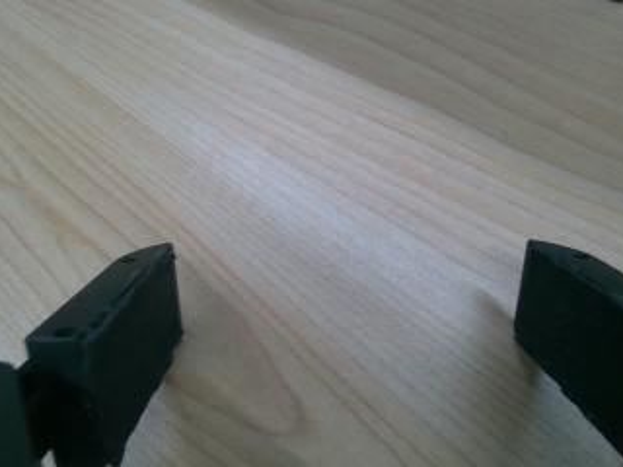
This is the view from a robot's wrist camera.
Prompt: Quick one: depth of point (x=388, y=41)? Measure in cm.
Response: 15.3 cm

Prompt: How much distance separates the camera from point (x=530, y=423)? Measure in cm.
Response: 9.2 cm

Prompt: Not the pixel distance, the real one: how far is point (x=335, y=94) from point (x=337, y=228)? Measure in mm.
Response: 51 mm

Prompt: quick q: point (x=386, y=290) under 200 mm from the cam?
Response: yes

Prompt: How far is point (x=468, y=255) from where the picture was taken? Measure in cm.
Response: 11.2 cm

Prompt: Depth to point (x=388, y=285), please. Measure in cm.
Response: 10.8 cm

